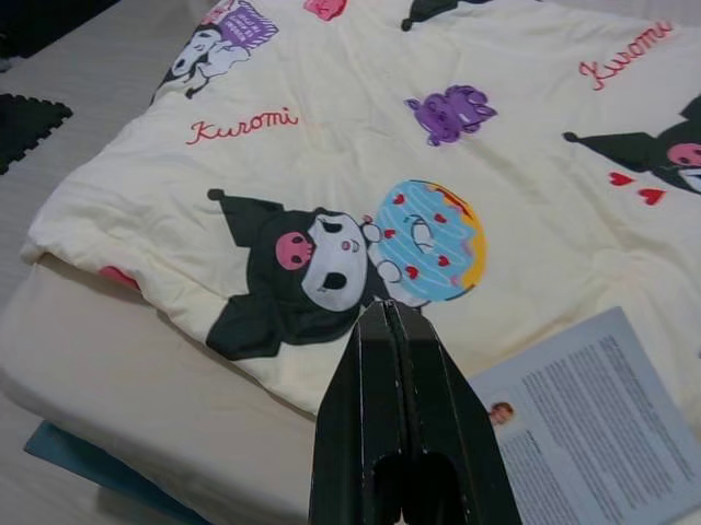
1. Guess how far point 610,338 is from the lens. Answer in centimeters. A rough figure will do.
about 32 centimeters
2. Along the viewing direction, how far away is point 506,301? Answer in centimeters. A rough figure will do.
about 40 centimeters
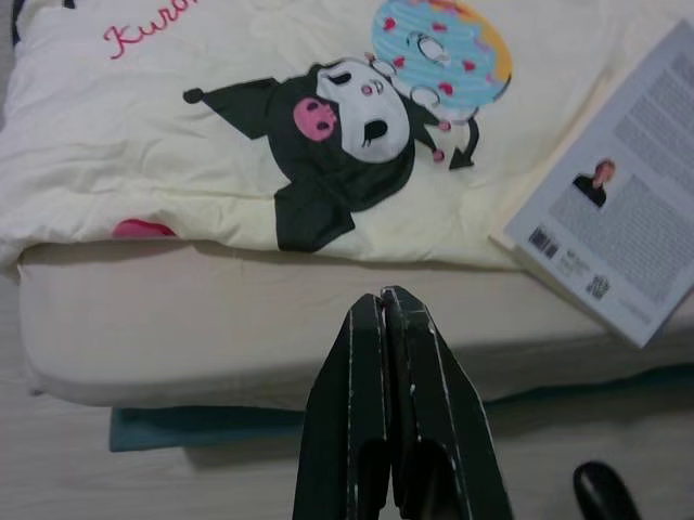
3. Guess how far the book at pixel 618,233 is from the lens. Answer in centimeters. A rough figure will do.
about 34 centimeters
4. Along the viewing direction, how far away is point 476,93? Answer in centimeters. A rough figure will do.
about 38 centimeters
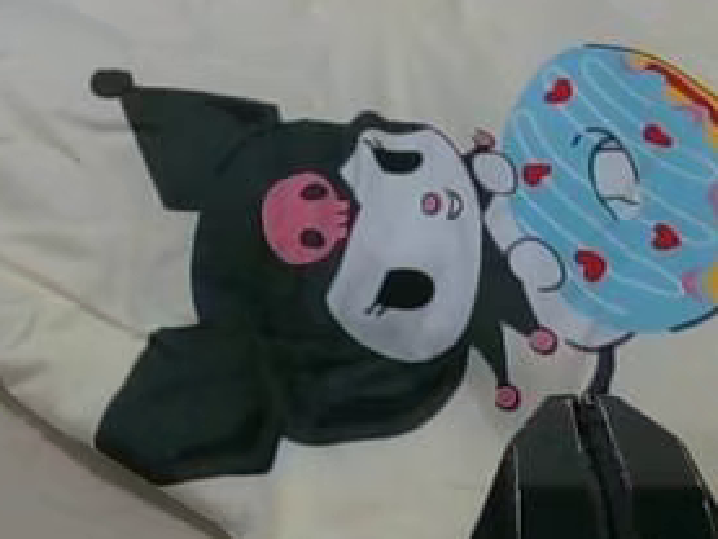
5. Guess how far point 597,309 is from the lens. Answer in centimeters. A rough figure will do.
about 39 centimeters
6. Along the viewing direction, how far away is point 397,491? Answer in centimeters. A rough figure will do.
about 39 centimeters
